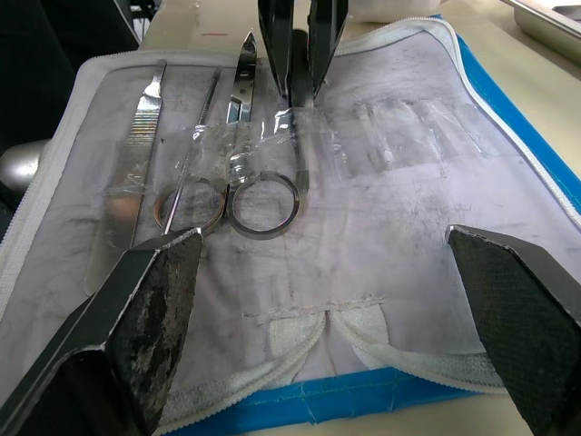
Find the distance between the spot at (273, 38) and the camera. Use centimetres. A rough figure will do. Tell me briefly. About 14 cm.
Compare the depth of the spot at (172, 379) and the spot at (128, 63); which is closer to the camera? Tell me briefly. The spot at (172, 379) sits closer.
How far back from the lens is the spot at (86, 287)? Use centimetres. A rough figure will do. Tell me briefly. 9 cm.
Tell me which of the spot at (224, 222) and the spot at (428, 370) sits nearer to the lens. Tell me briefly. The spot at (428, 370) is closer to the camera.
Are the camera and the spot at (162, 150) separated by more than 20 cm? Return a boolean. False
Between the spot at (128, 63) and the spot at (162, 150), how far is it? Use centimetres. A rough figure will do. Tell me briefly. My estimate is 7 cm.
